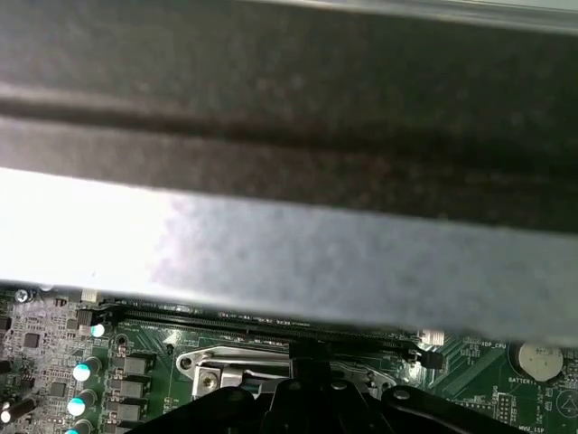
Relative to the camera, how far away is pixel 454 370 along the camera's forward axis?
16.5 centimetres

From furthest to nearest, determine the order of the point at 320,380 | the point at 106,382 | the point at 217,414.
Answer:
1. the point at 106,382
2. the point at 320,380
3. the point at 217,414

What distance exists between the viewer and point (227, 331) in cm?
16.6

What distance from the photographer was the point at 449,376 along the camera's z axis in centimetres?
16.5

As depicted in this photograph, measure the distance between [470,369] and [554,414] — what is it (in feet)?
0.14

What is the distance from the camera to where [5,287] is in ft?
0.55

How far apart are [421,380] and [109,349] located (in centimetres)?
14.7

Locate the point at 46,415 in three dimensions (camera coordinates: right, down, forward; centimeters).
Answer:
(-11.4, 9.1, 16.6)

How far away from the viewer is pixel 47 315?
169 millimetres

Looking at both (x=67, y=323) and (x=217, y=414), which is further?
(x=67, y=323)

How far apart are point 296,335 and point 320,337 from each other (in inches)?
0.43

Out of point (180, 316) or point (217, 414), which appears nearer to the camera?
point (217, 414)

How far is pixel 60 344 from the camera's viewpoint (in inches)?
6.61

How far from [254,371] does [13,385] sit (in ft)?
0.38

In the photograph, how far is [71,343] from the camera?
16.8 centimetres

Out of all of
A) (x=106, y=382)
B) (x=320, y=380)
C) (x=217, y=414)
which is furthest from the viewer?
(x=106, y=382)

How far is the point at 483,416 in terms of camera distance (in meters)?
0.12

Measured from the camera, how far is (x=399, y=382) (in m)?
0.17

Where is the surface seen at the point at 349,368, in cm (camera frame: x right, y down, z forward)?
(2.7, 6.6, 16.0)

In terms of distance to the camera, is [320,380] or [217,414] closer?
[217,414]

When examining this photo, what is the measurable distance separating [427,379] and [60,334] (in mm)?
175

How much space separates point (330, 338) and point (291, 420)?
0.159 feet

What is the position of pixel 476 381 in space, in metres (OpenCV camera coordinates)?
(0.087, 0.074, 0.164)
